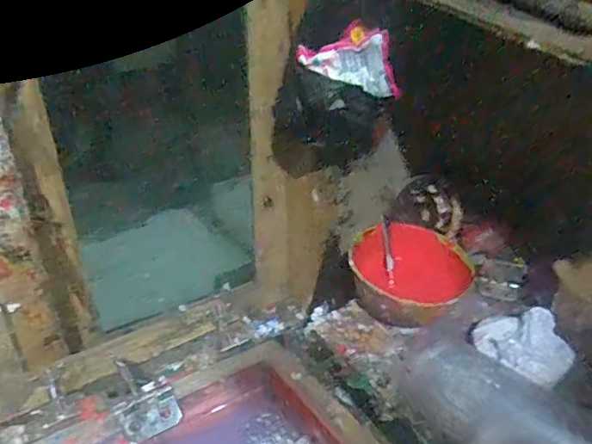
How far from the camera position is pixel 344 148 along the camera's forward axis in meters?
0.813

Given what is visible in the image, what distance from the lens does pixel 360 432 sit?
525 millimetres

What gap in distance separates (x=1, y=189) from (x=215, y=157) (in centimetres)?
35.8

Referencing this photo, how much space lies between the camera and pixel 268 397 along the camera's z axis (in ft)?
1.886

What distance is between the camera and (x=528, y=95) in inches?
24.91

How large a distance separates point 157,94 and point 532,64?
0.543m

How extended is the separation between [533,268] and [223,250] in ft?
1.619

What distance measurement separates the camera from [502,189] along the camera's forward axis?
0.762 metres

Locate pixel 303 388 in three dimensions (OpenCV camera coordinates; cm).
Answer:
(0.8, 17.9, 56.7)

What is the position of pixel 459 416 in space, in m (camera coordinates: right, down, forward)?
(0.173, 0.205, 0.557)

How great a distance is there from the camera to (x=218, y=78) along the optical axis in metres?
0.805

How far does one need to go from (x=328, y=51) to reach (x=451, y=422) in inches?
17.48

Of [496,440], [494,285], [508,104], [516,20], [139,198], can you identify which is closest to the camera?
[496,440]

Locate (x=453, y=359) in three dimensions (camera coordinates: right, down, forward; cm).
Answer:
(17.2, 14.9, 57.4)

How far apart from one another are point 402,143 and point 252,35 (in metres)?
0.286

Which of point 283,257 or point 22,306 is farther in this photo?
point 283,257

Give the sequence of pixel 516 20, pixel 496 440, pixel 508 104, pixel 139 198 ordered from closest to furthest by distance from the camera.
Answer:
pixel 496 440
pixel 516 20
pixel 508 104
pixel 139 198

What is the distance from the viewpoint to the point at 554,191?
689 mm

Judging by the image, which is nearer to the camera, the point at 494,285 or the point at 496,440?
the point at 496,440

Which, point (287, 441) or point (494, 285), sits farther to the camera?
point (494, 285)

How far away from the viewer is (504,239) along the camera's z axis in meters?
0.780

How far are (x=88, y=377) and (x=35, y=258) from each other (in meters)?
0.160

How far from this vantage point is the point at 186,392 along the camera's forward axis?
0.585 metres
